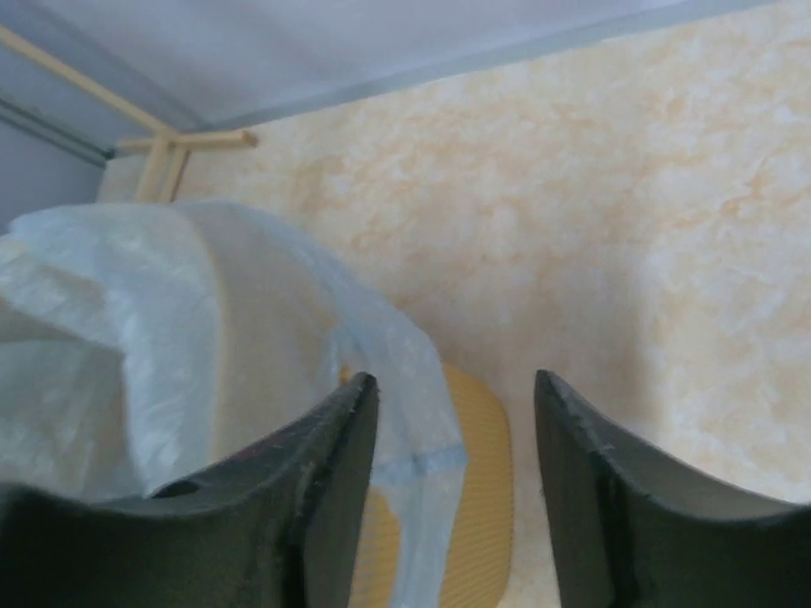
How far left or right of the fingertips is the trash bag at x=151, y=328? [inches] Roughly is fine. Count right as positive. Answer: -4
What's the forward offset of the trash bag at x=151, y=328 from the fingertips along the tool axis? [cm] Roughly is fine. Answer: 3
